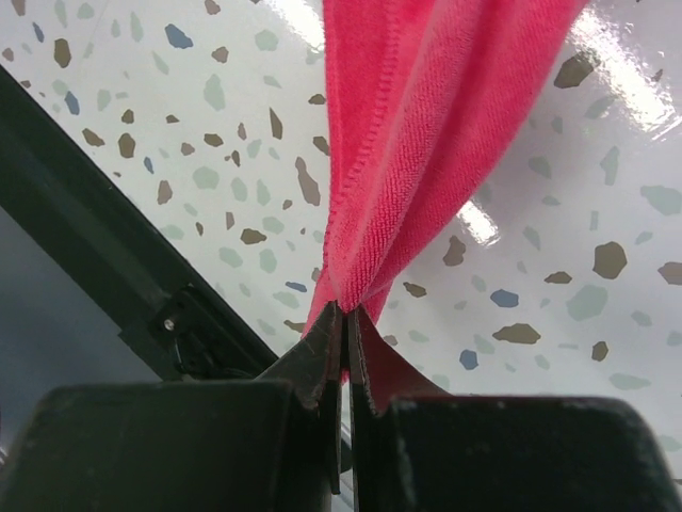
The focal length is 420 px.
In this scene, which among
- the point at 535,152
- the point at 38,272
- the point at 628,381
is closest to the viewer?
the point at 535,152

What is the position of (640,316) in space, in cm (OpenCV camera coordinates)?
(15.9, 2.9, 22.5)

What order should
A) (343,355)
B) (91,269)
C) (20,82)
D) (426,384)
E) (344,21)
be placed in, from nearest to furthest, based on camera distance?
(426,384)
(343,355)
(344,21)
(20,82)
(91,269)

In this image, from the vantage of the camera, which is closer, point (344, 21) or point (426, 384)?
point (426, 384)

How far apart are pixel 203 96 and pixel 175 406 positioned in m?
0.264

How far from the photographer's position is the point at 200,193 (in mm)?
290

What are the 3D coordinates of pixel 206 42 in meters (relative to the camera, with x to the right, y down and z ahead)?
(-0.084, -0.129, 0.243)

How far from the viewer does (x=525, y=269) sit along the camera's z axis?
0.776 ft

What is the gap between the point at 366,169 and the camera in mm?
148

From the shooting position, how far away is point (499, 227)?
0.762 feet

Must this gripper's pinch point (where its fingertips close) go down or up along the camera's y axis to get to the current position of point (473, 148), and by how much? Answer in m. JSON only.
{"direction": "up", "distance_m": 0.056}

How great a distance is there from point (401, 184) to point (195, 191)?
20.0 cm

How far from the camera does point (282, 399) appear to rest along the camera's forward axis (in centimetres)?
3.6

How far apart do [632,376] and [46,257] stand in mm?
457

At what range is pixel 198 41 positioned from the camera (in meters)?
0.245

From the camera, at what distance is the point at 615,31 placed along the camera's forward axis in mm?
180

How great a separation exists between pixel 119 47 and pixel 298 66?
0.125 m

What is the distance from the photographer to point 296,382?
8.0cm

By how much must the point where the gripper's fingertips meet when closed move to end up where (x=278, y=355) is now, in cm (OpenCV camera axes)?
(-5.4, 5.5, 18.1)

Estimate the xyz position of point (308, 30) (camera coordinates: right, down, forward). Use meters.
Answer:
(-0.022, -0.124, 0.222)

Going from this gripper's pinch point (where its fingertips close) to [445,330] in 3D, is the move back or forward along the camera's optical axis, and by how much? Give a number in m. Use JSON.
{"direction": "forward", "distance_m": 0.121}

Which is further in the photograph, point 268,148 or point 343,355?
point 268,148

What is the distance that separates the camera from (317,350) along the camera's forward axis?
9.8cm

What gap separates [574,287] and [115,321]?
0.364 meters

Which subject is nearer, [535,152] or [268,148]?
[535,152]

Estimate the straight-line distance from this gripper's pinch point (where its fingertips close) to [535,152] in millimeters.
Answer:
135

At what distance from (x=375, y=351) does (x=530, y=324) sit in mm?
183
